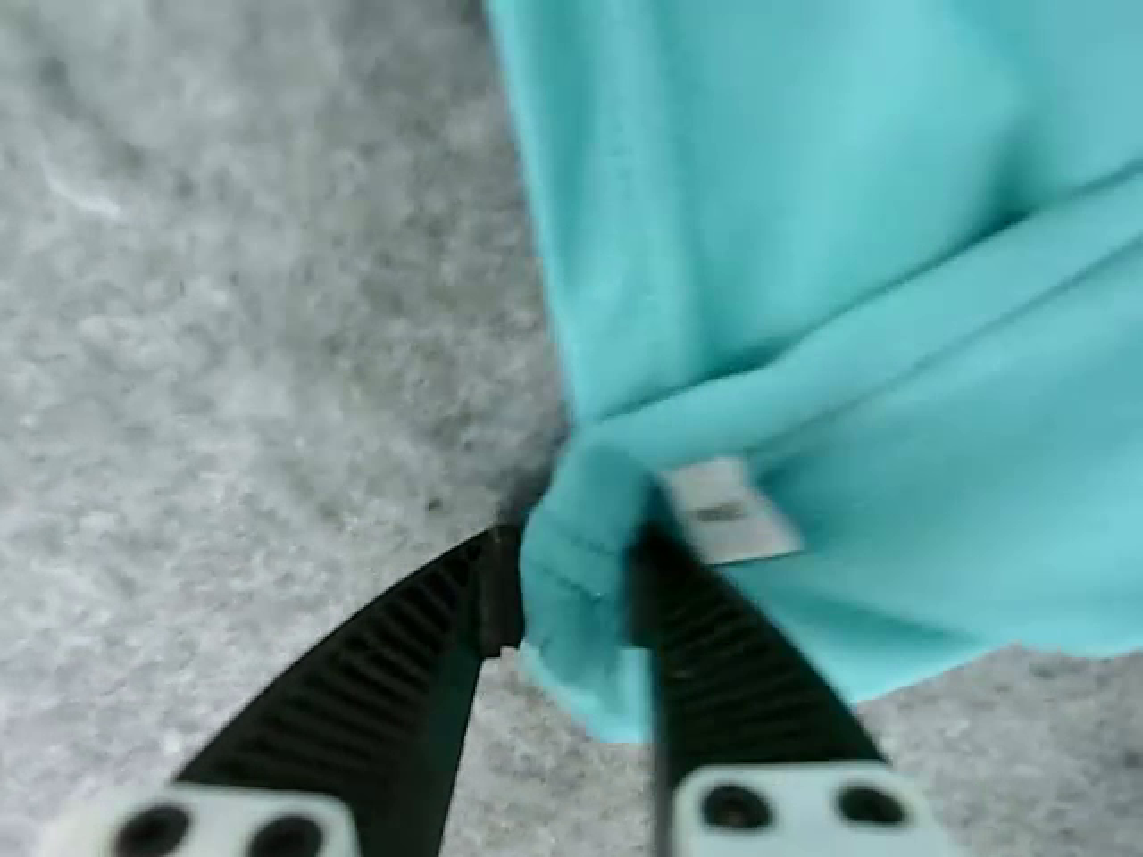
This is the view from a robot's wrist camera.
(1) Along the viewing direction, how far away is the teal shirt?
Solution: around 3.6 inches
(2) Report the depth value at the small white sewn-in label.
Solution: around 4.3 inches
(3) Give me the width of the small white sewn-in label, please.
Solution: around 0.5 inches
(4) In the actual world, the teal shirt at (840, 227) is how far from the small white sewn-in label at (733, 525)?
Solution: around 1.6 inches
